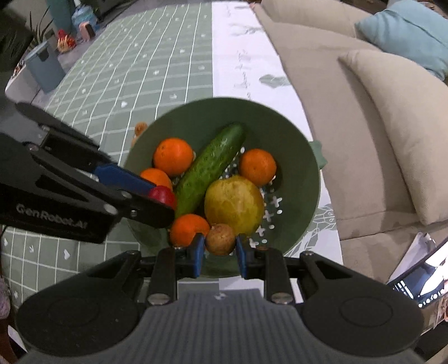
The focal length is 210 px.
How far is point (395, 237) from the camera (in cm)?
24.0
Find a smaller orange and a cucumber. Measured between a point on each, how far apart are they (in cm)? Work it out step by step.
Smaller orange: pixel (257, 166), depth ~ 24.0 cm
Cucumber: pixel (209, 166), depth ~ 22.9 cm
Offset in the image plane ~ 5.5 cm
Depth offset = 24.0 - 22.9 = 1.1 cm
Distance = sqrt(offset in the image plane**2 + depth offset**2) = sqrt(5.5**2 + 1.1**2) = 5.6 cm
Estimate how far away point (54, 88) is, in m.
1.12
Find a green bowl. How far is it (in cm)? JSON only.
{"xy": [196, 121], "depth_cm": 24.9}
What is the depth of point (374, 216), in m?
0.27
